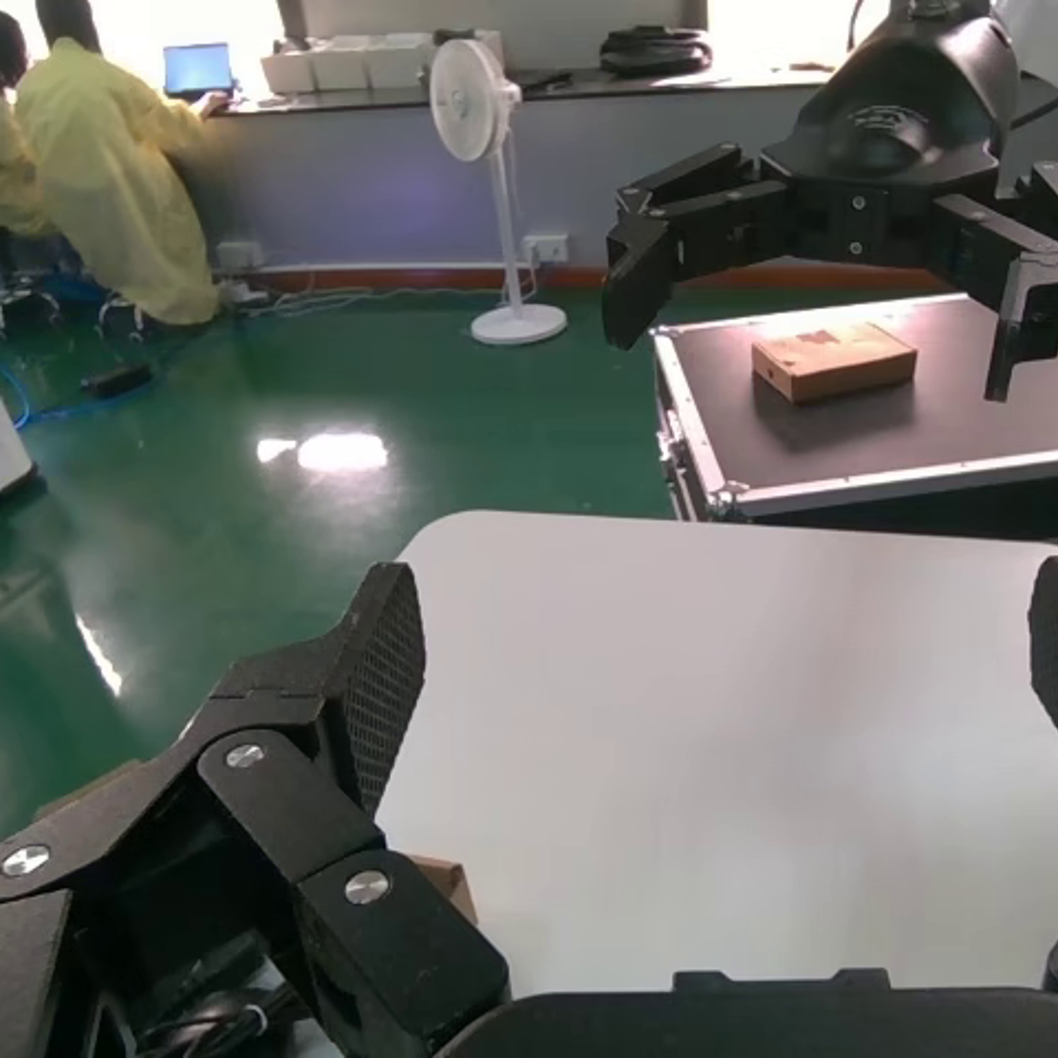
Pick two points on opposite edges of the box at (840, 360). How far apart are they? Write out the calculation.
Real size ~ 28.7 cm
Endpoints: (760, 374), (914, 348)
Size in pixels = sqrt((914 - 760)**2 + (374 - 348)**2) = 156 px
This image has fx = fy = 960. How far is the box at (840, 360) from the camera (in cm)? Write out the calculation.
Depth = focal length * real size / size in pixels = 960 * 28.7 / 156 = 176.6 cm
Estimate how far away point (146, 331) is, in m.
3.52
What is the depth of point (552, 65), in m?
3.47
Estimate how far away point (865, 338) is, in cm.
180.1
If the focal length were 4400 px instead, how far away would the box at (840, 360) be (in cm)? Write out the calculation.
Depth = focal length * real size / size in pixels = 4400 * 28.7 / 156 = 809.5 cm
